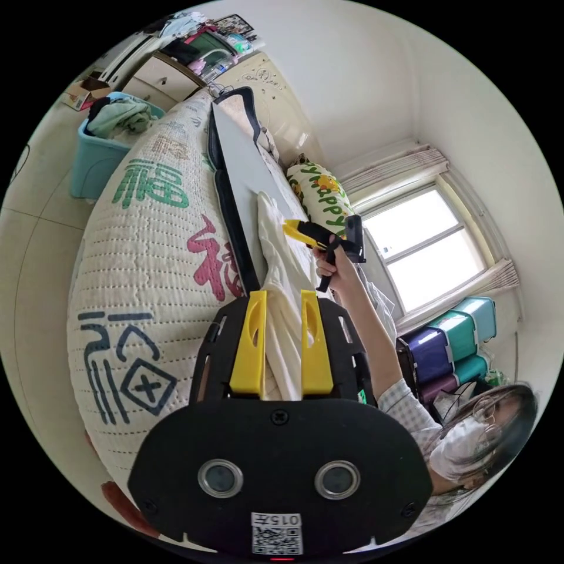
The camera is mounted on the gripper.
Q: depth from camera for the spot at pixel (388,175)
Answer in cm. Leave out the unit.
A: 147
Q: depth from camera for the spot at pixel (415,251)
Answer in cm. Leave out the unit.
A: 155
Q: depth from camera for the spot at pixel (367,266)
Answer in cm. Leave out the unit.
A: 163
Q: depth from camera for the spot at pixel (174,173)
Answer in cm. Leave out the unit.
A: 15
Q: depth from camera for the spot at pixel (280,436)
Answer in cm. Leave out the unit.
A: 4
